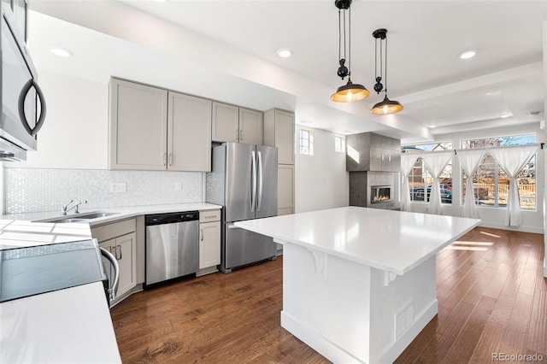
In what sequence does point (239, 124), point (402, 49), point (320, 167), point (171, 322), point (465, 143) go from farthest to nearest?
point (465, 143) → point (320, 167) → point (239, 124) → point (402, 49) → point (171, 322)

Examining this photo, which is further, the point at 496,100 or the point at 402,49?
the point at 496,100

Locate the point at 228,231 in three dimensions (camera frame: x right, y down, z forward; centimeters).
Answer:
(-59, 66, 329)

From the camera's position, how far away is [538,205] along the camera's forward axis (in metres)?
5.48

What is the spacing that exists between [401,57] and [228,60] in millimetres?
1985

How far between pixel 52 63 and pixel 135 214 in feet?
5.46

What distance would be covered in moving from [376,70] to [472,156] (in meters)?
4.85

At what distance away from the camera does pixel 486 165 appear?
615 cm

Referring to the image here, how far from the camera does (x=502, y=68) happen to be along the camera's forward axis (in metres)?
3.15

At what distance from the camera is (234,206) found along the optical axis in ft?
10.9

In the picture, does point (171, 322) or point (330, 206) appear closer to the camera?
point (171, 322)

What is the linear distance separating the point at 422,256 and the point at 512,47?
118 inches

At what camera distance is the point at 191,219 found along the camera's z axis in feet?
9.98

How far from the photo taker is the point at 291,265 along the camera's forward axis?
204cm

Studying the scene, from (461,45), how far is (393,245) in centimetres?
259

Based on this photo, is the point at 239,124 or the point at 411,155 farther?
the point at 411,155

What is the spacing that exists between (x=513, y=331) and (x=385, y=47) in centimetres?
284

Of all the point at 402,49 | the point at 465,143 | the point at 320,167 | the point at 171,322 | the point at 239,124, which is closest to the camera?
the point at 171,322

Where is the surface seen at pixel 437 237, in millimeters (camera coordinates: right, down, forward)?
(986, 337, 1500)

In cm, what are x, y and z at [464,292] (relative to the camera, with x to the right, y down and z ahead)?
(208, 121, 272)

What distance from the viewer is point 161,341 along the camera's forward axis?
191 cm

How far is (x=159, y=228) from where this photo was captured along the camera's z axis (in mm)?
2809

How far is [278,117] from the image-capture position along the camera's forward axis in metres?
3.81
